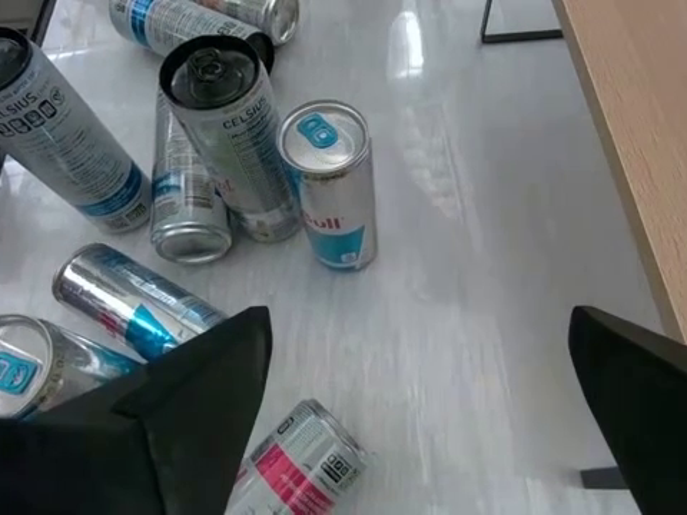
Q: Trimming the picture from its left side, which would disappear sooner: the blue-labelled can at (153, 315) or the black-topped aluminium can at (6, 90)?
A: the black-topped aluminium can
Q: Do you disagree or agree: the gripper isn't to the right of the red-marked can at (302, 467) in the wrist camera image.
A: disagree
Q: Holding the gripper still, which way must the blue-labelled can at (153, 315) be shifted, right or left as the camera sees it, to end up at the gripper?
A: right
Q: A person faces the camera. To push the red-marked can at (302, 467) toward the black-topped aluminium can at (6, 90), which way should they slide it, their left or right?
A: right
